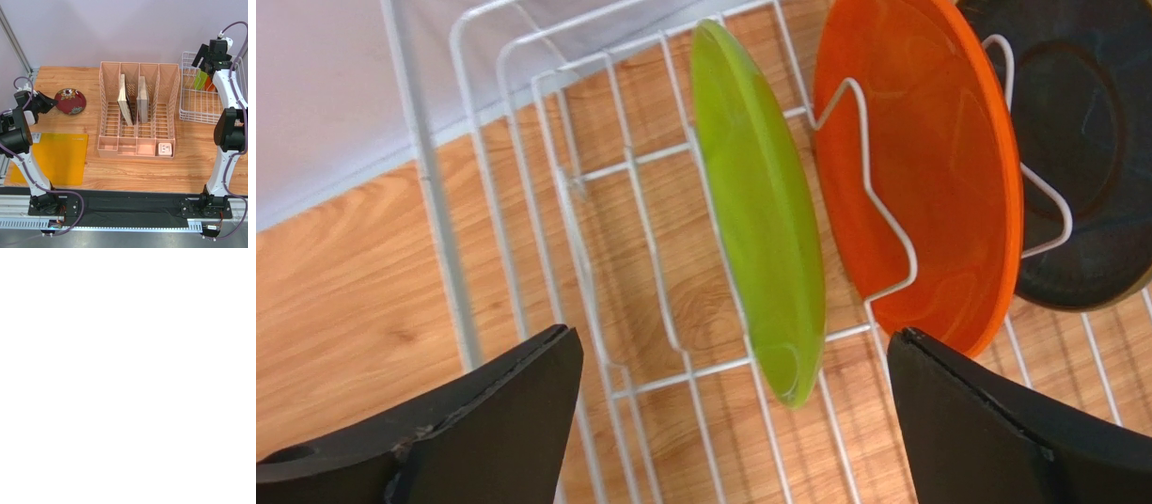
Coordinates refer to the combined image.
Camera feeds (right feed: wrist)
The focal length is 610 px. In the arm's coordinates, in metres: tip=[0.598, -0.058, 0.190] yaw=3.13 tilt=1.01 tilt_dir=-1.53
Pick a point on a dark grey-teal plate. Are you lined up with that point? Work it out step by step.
Dark grey-teal plate: at (1112, 131)
Where the gripper would land, going straight down: (763, 341)
Error right in the image ≈ 0.126 m
Error up in the image ≈ 0.070 m
Image right, in the arm's axes = (cos(yaw), sin(yaw)) = (cos(3.13), sin(3.13)) = (-1.000, 0.012)
Image up, in the arm's axes = (-sin(yaw), cos(yaw)) = (-0.012, -1.000)
Move = error right × image right + error up × image up = 0.126 × (-1.000, 0.012) + 0.070 × (-0.012, -1.000) = (-0.127, -0.068) m
New position = tip + move = (0.598, -0.058) + (-0.127, -0.068) = (0.471, -0.126) m
Length of the move = √((-0.127)² + (-0.068)²) = 0.144 m
Lined up (within 0.02 m)? 0.144 ≥ 0.02, so no
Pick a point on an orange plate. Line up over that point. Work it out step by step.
Orange plate: at (928, 145)
Where the gripper would land, going straight down: (763, 341)
Error right in the image ≈ 0.065 m
Error up in the image ≈ 0.069 m
Image right, in the arm's axes = (cos(yaw), sin(yaw)) = (cos(3.13), sin(3.13)) = (-1.000, 0.012)
Image up, in the arm's axes = (-sin(yaw), cos(yaw)) = (-0.012, -1.000)
Move = error right × image right + error up × image up = 0.065 × (-1.000, 0.012) + 0.069 × (-0.012, -1.000) = (-0.066, -0.068) m
New position = tip + move = (0.598, -0.058) + (-0.066, -0.068) = (0.532, -0.126) m
Length of the move = √((-0.066)² + (-0.068)²) = 0.095 m
Lined up before the move (within 0.02 m)? 0.095 ≥ 0.02, so no
